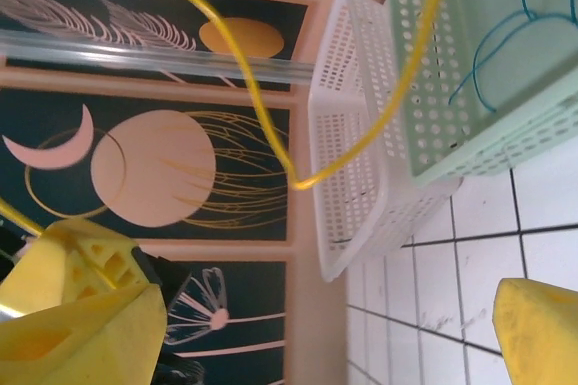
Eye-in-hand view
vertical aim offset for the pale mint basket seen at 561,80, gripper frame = Up: 20mm
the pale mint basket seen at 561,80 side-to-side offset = Right: 114mm
